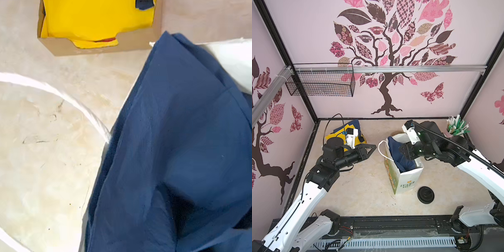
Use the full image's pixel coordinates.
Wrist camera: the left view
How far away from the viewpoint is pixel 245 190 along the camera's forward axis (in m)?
0.181

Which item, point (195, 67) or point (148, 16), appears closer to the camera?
point (195, 67)

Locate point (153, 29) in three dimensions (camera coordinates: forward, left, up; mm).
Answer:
(431, -45, 142)

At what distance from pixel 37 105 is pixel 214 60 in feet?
1.324

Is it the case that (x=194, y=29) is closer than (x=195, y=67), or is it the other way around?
(x=195, y=67)

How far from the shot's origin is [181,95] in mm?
179

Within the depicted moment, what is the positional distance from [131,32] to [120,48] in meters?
0.052

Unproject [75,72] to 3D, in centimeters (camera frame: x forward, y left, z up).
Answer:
(51.1, 9.1, 9.3)

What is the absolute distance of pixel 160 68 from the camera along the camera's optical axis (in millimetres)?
174

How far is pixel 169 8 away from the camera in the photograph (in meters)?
0.486

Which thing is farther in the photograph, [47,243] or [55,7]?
[55,7]

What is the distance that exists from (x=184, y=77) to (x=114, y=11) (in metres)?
0.340

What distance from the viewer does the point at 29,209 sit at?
1.541ft

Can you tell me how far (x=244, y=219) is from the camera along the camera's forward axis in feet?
0.568

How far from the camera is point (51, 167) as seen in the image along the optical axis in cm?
47.7

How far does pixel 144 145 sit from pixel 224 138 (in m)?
0.055

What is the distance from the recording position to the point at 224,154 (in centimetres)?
18.2
